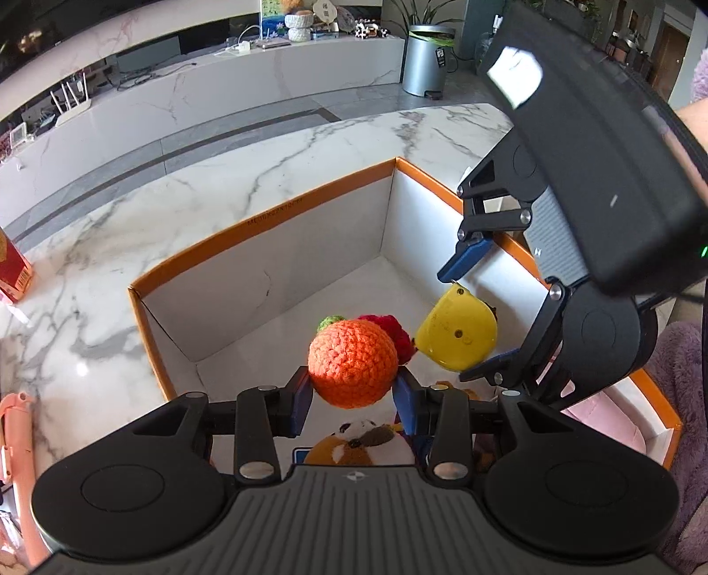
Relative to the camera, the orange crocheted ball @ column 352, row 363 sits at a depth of 12.7 cm.
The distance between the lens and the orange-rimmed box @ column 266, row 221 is 20.6 cm.
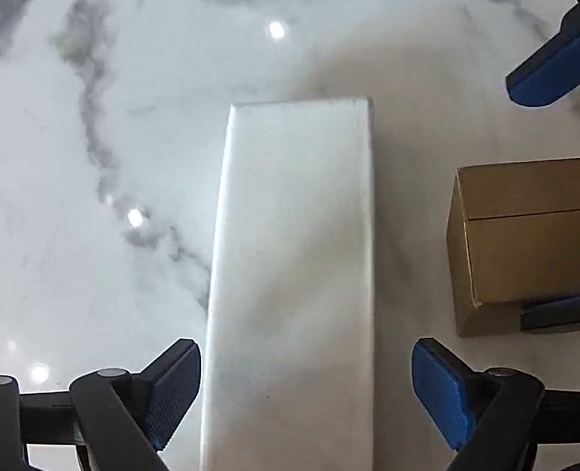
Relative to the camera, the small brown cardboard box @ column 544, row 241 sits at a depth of 15.2 cm.
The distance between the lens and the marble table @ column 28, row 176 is 27.7 cm.
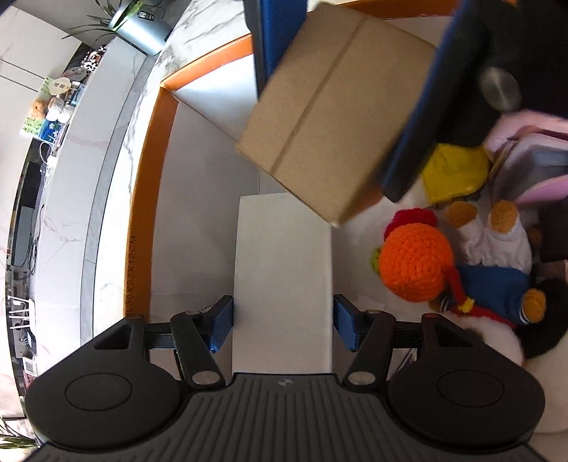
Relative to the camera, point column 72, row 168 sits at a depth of 110.2 cm.
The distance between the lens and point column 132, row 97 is 128.8 cm.
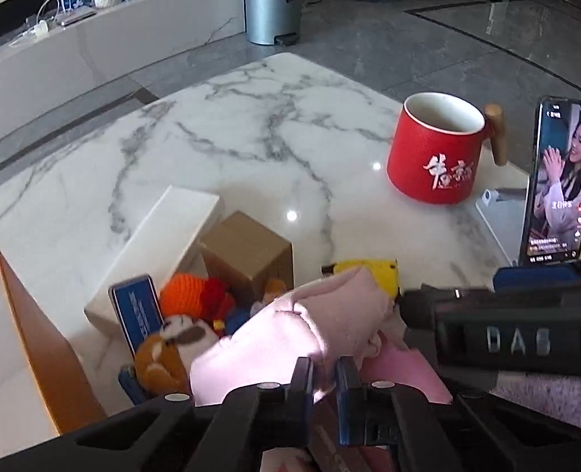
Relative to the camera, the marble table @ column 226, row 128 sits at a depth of 52.8 cm.
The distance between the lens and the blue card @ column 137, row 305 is 29.7 cm.
